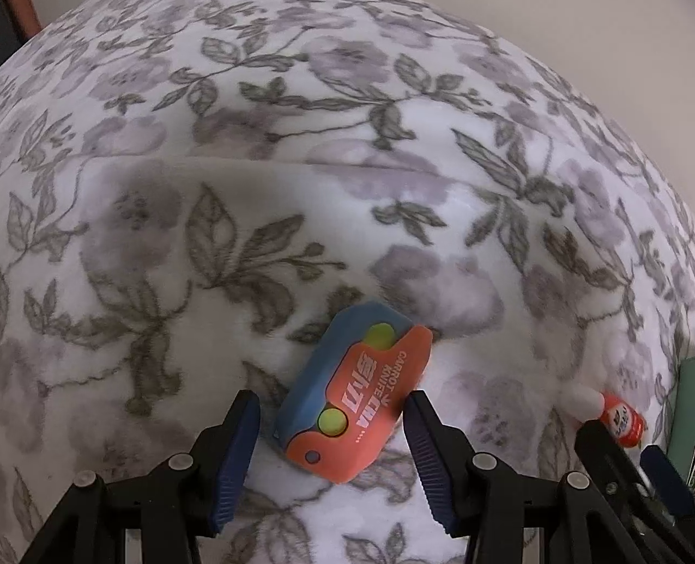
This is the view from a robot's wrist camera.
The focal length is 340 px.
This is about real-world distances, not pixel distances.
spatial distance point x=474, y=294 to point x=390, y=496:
0.103 meters.
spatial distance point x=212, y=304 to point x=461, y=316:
0.114 meters.
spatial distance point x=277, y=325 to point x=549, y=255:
0.157 meters.
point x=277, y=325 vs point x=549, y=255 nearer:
Point x=277, y=325.
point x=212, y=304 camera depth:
0.138 meters.
